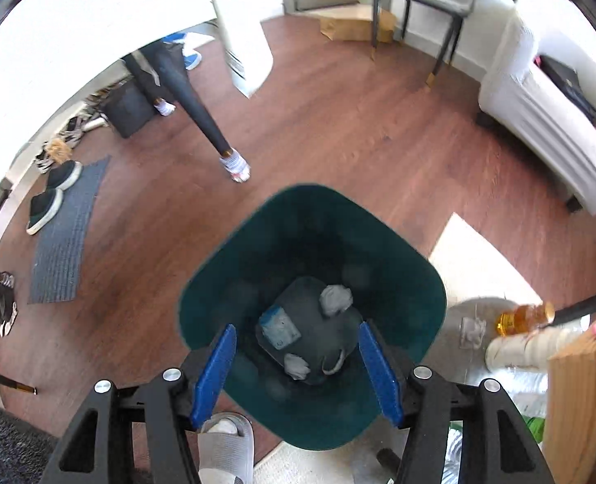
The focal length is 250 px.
The surface at (223,270) sits 27.0 centimeters from the camera.
Of the surface at (363,73) and the surface at (316,47), the more remote from the camera is the surface at (316,47).
The image puts the surface at (360,110) at a depth of 74.5 centimeters.
